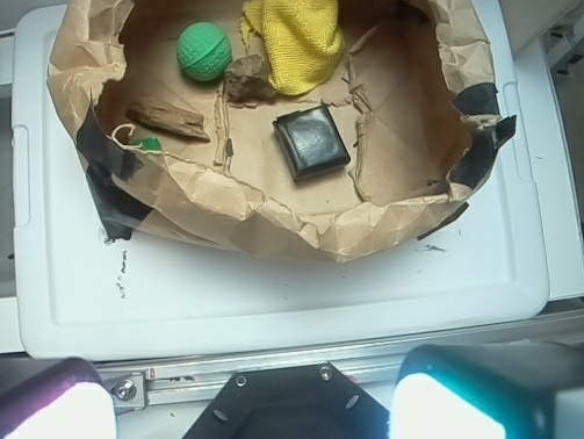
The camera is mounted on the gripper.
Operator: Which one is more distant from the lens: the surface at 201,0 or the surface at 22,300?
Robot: the surface at 201,0
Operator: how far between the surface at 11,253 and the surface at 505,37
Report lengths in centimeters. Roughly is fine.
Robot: 42 centimetres
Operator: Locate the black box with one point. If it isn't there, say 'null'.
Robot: 312,141
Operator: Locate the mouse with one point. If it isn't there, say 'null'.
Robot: null
